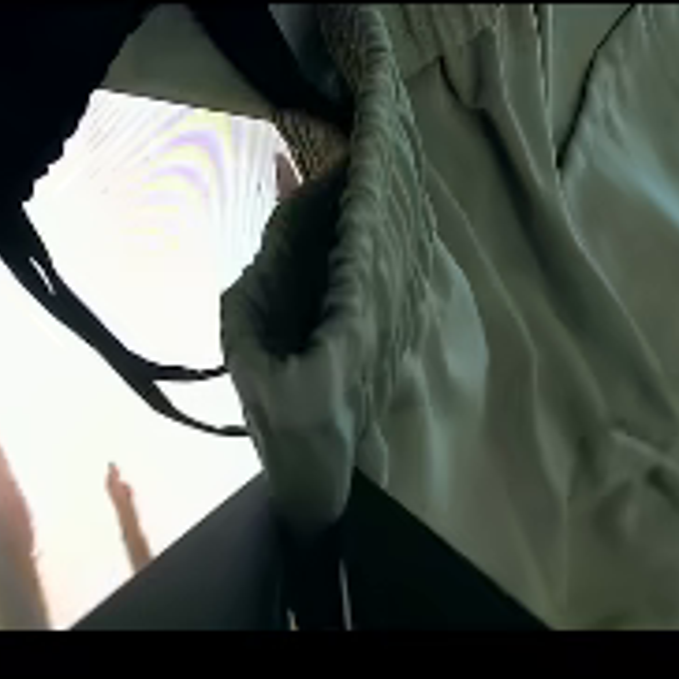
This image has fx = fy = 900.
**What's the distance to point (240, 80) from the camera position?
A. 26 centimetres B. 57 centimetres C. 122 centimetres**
A

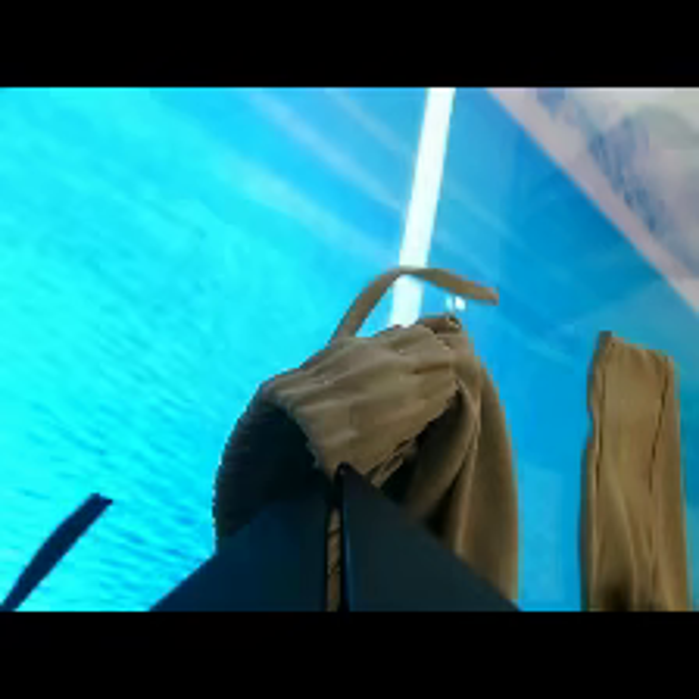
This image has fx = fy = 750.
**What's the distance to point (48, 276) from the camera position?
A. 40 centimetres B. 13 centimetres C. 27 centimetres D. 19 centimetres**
C

